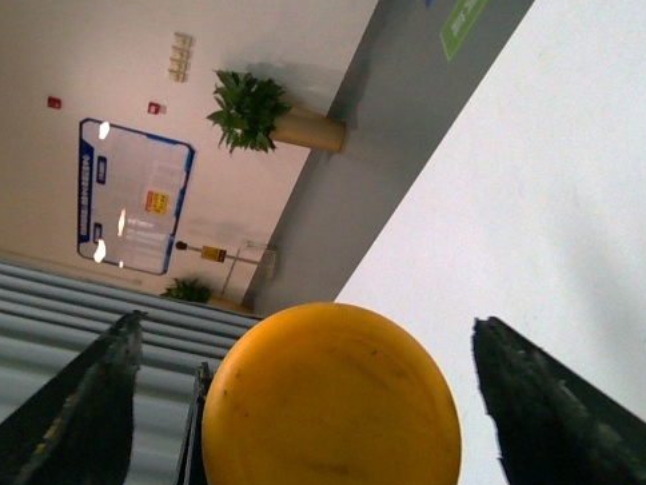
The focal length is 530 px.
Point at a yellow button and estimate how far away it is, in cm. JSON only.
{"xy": [329, 418], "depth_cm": 7.8}
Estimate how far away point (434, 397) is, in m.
0.081
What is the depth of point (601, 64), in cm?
37.4
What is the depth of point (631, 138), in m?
0.331
